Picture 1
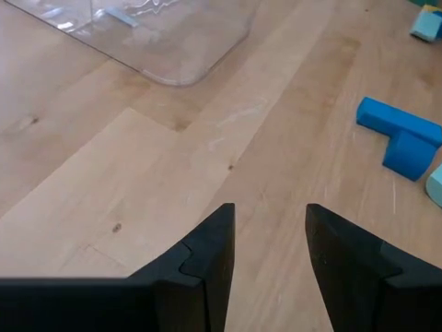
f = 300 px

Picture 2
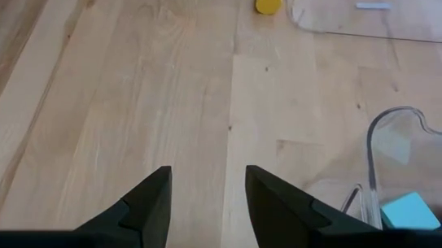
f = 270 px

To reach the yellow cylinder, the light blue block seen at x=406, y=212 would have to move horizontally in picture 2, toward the left.
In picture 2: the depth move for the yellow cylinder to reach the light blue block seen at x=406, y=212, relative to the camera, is closer
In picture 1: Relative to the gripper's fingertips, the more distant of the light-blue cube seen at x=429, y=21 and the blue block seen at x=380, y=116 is the light-blue cube.
